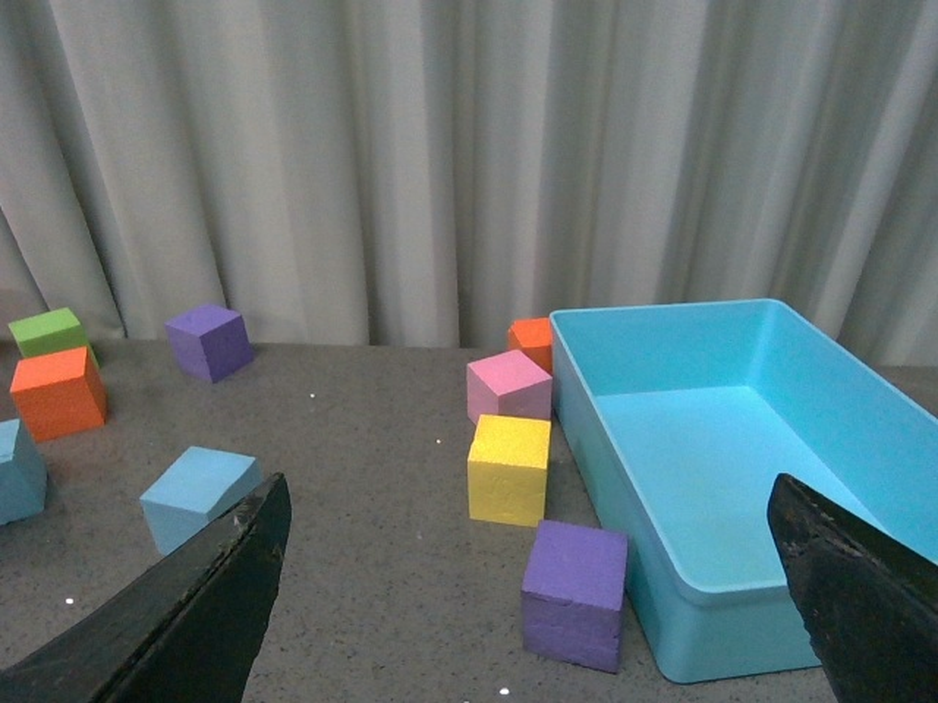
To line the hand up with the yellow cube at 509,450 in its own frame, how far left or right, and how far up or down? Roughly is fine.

0.02 metres to the right; 0.21 metres down

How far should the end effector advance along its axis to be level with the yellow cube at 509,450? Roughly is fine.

0.27 metres

